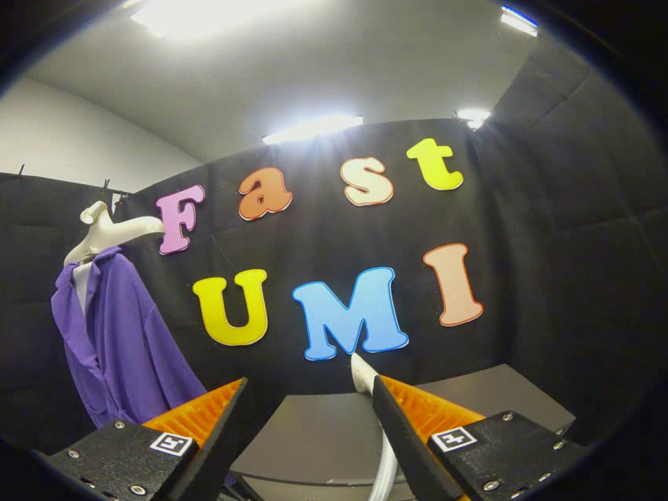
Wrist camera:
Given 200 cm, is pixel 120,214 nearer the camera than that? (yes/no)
Yes

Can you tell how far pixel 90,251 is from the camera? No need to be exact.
35 cm

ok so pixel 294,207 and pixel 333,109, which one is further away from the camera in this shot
Pixel 333,109

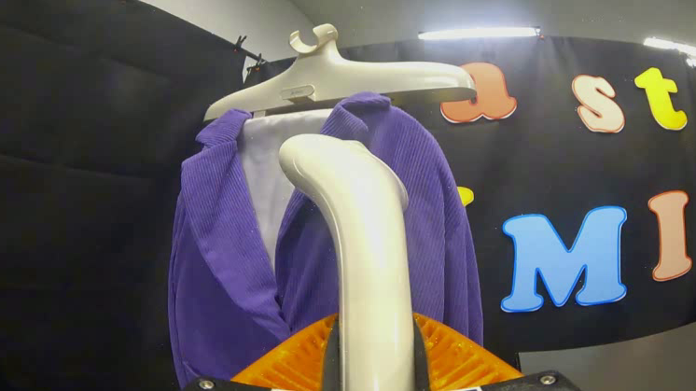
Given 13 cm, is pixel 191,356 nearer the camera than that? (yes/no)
No

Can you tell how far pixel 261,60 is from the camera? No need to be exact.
129 cm

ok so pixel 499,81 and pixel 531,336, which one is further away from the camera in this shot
Pixel 499,81

